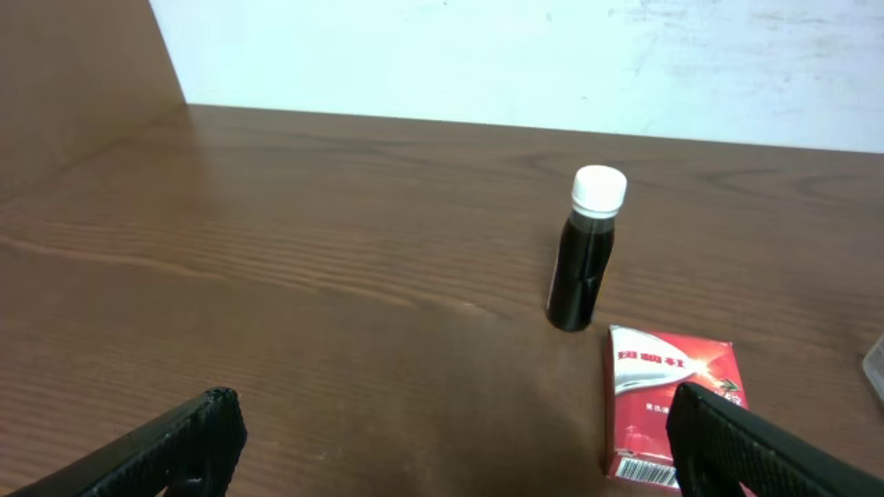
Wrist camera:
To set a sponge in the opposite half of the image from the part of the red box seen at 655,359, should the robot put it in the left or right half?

left

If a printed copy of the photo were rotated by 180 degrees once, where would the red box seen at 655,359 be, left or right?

left

